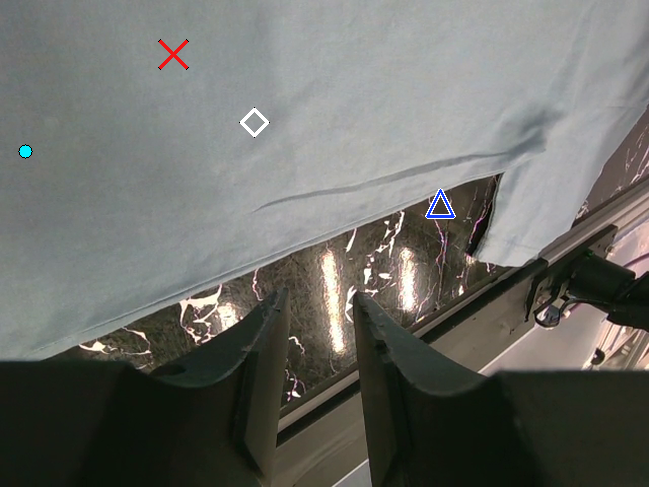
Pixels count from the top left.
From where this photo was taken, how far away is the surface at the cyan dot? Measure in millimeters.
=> 146 mm
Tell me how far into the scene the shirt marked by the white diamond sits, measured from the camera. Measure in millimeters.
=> 192 mm
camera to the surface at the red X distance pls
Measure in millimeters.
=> 159 mm
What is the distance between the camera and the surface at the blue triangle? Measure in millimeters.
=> 309 mm
